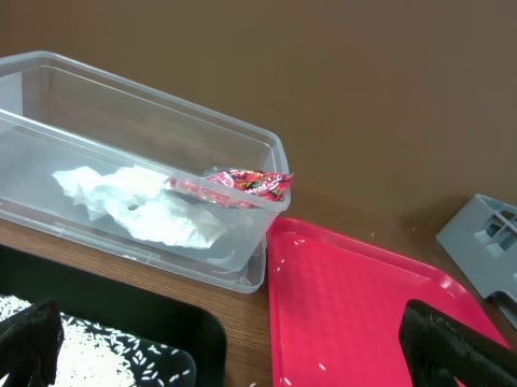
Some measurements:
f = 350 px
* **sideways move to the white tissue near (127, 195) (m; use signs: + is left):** 0.096
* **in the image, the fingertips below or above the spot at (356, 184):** below
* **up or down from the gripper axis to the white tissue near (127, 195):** down
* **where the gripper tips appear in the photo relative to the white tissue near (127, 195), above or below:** below
